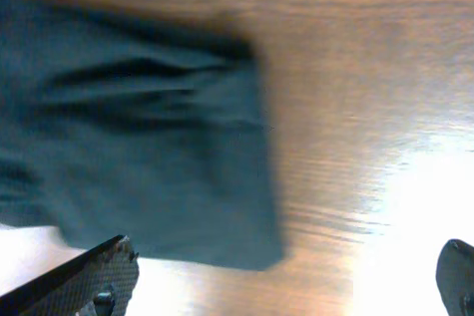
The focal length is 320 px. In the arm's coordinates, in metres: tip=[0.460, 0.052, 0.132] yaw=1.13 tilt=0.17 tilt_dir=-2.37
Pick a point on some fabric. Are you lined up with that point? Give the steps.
Fabric: at (120, 128)
Going straight down, the gripper lands at: (320, 112)
Gap right in the picture ≈ -0.161 m
Gap up in the picture ≈ -0.023 m
Picture right, in the arm's axes = (cos(yaw), sin(yaw)) = (cos(1.13), sin(1.13)) = (0.427, 0.904)
Picture up, in the arm's axes = (-sin(yaw), cos(yaw)) = (-0.904, 0.427)
Move = gap right × picture right + gap up × picture up = -0.161 × (0.427, 0.904) + (-0.023) × (-0.904, 0.427) = (-0.048, -0.155) m
New position = tip + move = (0.460, 0.052) + (-0.048, -0.155) = (0.412, -0.103) m
Length of the move = √((-0.048)² + (-0.155)²) = 0.162 m
Lined up (within 0.02 m)? 0.162 ≥ 0.02, so no
